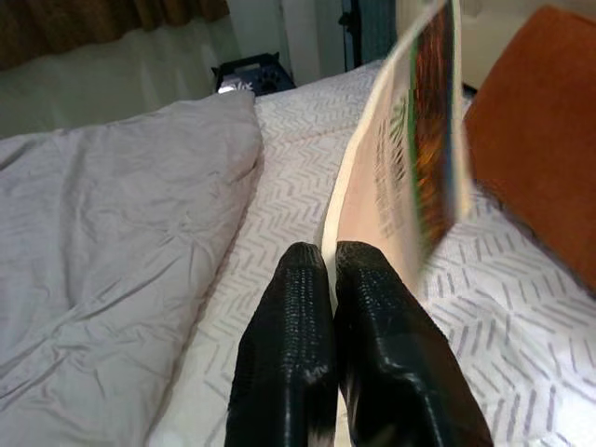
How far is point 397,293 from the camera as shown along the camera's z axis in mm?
71

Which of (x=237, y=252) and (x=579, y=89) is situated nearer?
(x=579, y=89)

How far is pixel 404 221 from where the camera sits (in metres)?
0.200

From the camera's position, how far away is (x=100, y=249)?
574 millimetres

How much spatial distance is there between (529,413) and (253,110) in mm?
782

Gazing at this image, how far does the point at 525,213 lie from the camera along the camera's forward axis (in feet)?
1.489

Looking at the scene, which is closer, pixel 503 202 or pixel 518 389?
pixel 518 389

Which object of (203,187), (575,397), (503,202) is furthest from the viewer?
(203,187)

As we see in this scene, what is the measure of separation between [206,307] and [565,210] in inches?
16.68

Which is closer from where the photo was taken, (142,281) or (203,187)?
(142,281)

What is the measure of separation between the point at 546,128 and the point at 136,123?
893 mm

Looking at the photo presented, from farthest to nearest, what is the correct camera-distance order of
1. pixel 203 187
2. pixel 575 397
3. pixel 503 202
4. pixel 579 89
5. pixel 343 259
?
pixel 203 187, pixel 503 202, pixel 579 89, pixel 575 397, pixel 343 259

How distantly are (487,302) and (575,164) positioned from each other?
6.69 inches

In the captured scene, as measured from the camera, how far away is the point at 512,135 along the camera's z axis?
471mm

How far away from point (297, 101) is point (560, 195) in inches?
26.00

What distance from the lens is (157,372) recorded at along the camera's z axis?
38.6 cm

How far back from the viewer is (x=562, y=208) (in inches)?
15.88

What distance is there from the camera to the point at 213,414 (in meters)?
0.365

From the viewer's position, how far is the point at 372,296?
7.0cm

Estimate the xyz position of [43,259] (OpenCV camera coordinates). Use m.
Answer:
(-0.395, 0.050, 0.579)

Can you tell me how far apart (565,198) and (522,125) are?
11.2 cm

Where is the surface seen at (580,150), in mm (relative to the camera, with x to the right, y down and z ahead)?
(290, -79, 385)

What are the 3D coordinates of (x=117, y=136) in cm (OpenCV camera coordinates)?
(-44.5, -22.1, 91.9)
